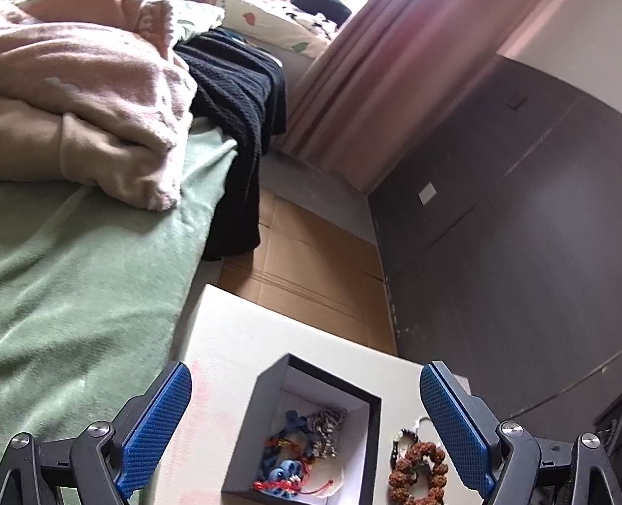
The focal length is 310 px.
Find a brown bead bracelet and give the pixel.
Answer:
(419, 473)

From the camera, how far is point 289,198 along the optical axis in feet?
4.485

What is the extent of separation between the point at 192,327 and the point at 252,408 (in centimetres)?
9.3

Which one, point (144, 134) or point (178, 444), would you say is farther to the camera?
point (144, 134)

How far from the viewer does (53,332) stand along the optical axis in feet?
0.584

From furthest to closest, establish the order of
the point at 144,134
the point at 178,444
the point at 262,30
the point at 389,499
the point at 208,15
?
1. the point at 262,30
2. the point at 208,15
3. the point at 144,134
4. the point at 389,499
5. the point at 178,444

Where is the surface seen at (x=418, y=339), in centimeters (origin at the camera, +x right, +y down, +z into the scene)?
(38.0, 30.2, 102.5)

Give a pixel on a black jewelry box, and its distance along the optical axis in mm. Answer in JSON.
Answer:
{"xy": [251, 442], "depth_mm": 192}

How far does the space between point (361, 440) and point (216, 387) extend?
0.444ft

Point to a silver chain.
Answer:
(327,427)

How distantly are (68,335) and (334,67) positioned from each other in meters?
1.414

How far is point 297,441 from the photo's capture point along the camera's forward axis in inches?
9.30

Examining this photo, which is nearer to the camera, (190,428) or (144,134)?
(190,428)

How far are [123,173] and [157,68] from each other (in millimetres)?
162

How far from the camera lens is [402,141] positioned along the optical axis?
4.876ft

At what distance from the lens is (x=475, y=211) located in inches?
40.73

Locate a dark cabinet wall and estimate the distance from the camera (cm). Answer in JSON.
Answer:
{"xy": [556, 229], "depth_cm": 70.1}

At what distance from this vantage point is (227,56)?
0.829 m

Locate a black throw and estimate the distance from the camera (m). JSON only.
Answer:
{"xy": [241, 96], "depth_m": 0.567}

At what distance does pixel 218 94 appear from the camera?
0.518 metres

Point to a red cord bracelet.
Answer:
(281, 485)

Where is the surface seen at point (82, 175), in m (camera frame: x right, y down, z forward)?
(-0.233, -0.085, 0.253)

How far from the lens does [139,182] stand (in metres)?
0.303
